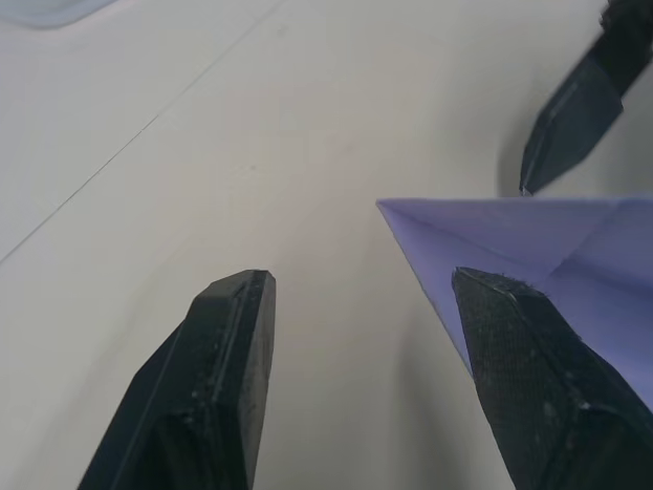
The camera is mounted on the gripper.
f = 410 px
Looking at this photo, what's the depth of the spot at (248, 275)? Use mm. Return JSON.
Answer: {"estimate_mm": 84}
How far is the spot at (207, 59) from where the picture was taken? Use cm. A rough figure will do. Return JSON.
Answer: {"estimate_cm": 25}
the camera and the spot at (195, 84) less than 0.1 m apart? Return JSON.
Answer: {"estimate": false}
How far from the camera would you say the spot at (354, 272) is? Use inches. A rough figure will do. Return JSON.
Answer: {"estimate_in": 6}
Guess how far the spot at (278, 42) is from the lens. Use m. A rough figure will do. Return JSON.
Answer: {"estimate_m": 0.26}
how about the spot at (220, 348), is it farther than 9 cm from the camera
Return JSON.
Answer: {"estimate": false}
